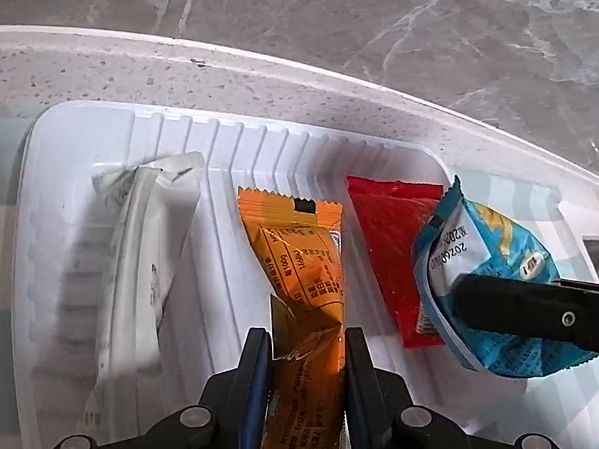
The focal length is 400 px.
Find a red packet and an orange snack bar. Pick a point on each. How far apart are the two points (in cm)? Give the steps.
Red packet: pixel (398, 247), depth ≈ 22.8 cm
Orange snack bar: pixel (301, 388), depth ≈ 10.3 cm
Difference across the image ≈ 6.6 cm
Depth difference = 22.8 - 10.3 = 12.5 cm
Distance = √(difference across the image² + depth difference²) = √(6.6² + 12.5²) = 14.1 cm
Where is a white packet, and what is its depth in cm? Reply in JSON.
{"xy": [149, 253], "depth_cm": 13.5}
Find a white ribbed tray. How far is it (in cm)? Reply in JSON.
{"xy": [72, 131], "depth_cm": 16.2}
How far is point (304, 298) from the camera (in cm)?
10.9
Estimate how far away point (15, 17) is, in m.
0.128
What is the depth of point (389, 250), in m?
0.231
